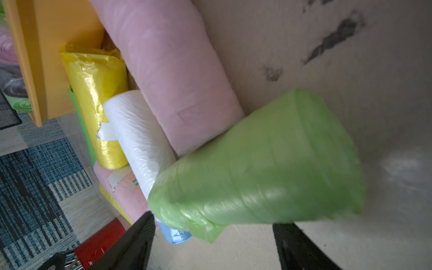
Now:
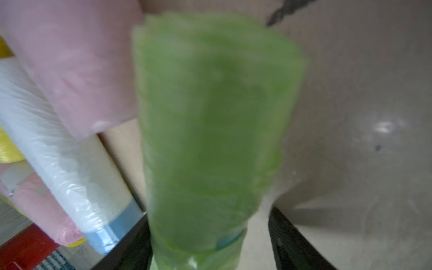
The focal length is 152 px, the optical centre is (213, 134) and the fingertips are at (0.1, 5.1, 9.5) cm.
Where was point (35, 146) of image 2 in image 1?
[135, 151]
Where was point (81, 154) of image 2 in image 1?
[160, 159]
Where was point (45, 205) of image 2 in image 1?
[133, 199]
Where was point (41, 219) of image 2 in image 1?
[130, 210]
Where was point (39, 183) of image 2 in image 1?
[129, 182]
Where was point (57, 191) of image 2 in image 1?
[144, 186]
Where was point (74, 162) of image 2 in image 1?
[156, 164]
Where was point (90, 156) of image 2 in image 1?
[165, 161]
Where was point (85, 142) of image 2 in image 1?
[164, 150]
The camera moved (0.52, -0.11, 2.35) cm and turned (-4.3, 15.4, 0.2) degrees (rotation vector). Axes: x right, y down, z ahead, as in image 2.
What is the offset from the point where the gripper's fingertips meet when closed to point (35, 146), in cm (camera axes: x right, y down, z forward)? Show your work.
Same point in image 1: (135, 151)
Lens distortion: small
Without the rotation = (135, 151) rotated by (4.3, -15.4, -0.2) degrees = (74, 142)
Disparity in x = 74 - 35 = 39 px
Pixels from centre = 74 - 213 = -139 px
Depth = (focal length · move right - pixels from centre · move ahead) / disparity = (152 · 0.52 - (-139) · 2.35) / 39 = (79.04 - (-326.65)) / 39 = 405.69 / 39 = 10.4 cm
Right of the camera = (x - centre x) · depth / focal length = (35 - 213) · 10.4 / 152 = -12.2 cm
Down from the camera = (y - centre y) · depth / focal length = (146 - 134) · 10.4 / 152 = 0.8 cm
From the fingertips = (right, down, depth) - fingertips = (-12.2, 0.8, 10.4) - (0.1, 5.1, 9.5) = (-12.3, -4.3, 0.9) cm
Between the fingers? no
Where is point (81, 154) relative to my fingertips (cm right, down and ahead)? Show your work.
Same point in image 1: (160, 159)
Lens distortion: small
Without the rotation = (160, 159) rotated by (4.3, -15.4, -0.2) degrees = (109, 150)
Disparity in x = 109 - 81 = 28 px
Pixels from centre = 109 - 213 = -104 px
Depth = (focal length · move right - pixels from centre · move ahead) / disparity = (152 · 0.52 - (-104) · 2.35) / 28 = (79.04 - (-244.4)) / 28 = 323.44 / 28 = 11.6 cm
Right of the camera = (x - centre x) · depth / focal length = (81 - 213) · 11.6 / 152 = -10.1 cm
Down from the camera = (y - centre y) · depth / focal length = (154 - 134) · 11.6 / 152 = 1.5 cm
From the fingertips = (right, down, depth) - fingertips = (-10.1, 1.5, 11.6) - (0.1, 5.1, 9.5) = (-10.2, -3.6, 2.1) cm
Between the fingers? no
